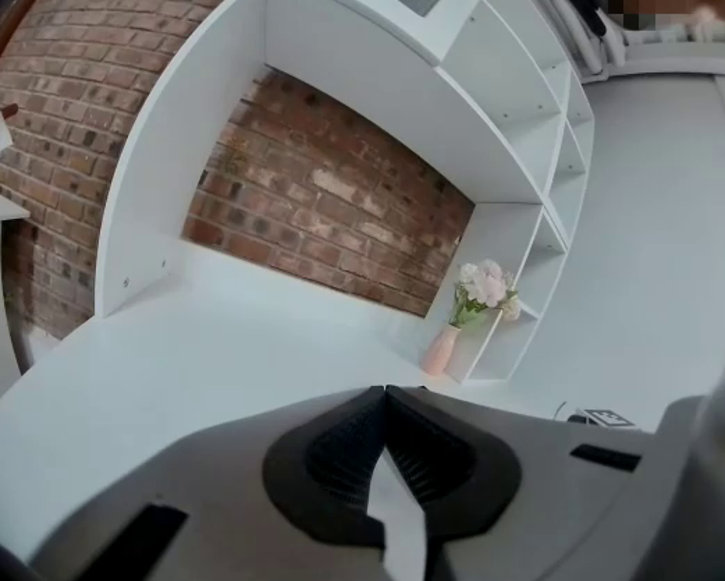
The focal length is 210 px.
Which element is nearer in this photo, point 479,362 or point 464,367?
point 464,367

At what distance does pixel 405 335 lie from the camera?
0.66 metres

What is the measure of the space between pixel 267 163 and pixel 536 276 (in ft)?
2.92

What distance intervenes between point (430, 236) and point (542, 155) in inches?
16.54

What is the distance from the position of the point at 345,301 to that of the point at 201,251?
0.36 meters

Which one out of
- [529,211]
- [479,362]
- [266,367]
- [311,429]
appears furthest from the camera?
[479,362]

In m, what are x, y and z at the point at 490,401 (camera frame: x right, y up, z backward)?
(0.313, -0.283, -0.437)

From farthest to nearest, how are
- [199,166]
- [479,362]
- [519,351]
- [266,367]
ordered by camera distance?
[479,362], [519,351], [199,166], [266,367]

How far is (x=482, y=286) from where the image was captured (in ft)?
1.20

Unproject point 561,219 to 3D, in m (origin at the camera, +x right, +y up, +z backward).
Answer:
(0.700, 0.247, -0.536)

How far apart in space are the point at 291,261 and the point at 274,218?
0.12 metres

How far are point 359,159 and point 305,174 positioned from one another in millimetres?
154

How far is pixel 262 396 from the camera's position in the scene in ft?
0.77

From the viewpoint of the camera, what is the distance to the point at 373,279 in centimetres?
65.0

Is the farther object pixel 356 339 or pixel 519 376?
pixel 519 376

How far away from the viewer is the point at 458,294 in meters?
0.43

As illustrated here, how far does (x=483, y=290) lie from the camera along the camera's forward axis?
0.36 meters

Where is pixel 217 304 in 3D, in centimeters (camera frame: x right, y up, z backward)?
(-28.1, -2.9, -37.1)

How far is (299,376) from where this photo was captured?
0.979 feet

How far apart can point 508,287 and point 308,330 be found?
439mm

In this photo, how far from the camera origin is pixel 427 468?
0.07m

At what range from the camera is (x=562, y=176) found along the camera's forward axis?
534mm

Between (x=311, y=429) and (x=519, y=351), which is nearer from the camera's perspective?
(x=311, y=429)
